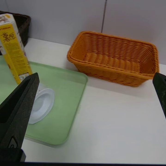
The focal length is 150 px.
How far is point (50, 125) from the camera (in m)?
0.411
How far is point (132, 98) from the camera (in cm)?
48.5
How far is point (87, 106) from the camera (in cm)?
45.8
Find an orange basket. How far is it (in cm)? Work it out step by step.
Position in the image: (109, 74)
Edges: (68, 50), (158, 68)
Size in the image = √((158 - 68)² + (68 - 50)²) = 92 px
Real size ≈ 28.9 cm
Distance from the camera = focal length × real size / size in the image = 150 × 28.9 / 92 = 47.1 cm
